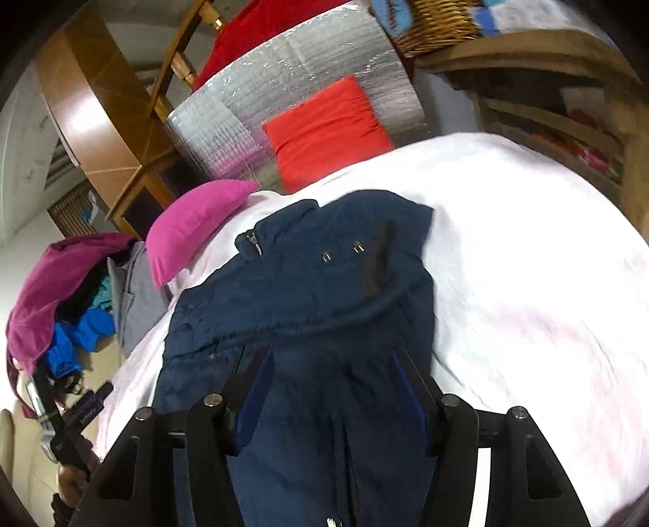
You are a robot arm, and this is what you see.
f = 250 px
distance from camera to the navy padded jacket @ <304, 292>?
about 26.7 cm
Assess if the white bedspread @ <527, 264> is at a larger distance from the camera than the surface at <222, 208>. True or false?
false
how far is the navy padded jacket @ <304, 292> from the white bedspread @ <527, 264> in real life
about 24.5 cm
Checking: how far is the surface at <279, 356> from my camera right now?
about 25.4 cm
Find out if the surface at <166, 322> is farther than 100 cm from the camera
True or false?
false
